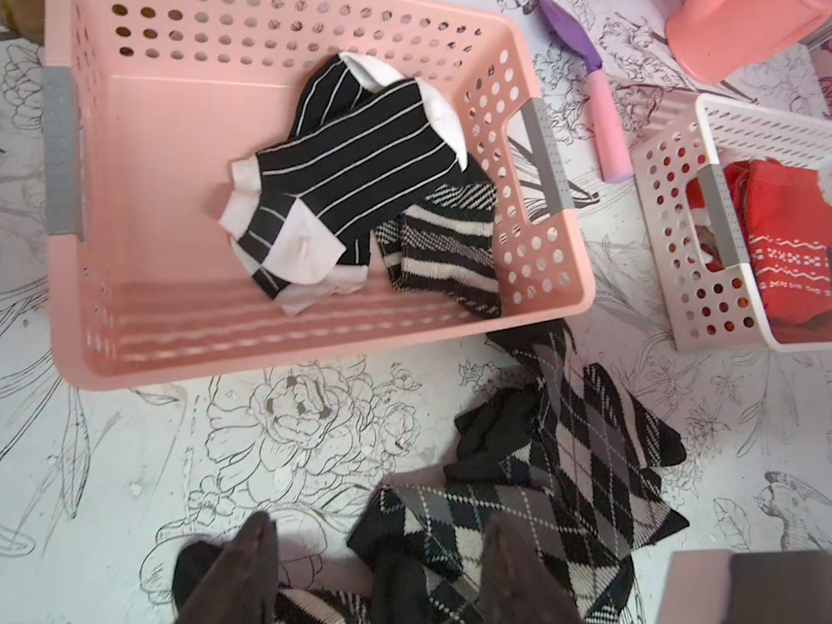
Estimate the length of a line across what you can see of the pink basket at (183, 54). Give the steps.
Real size ≈ 29.0 cm
Edge pixels: (46, 173), (552, 149)
Apparent size = √((552 - 46)² + (173 - 149)²) = 507 px
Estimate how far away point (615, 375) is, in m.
0.40
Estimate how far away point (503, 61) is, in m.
0.35
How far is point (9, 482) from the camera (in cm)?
23.9
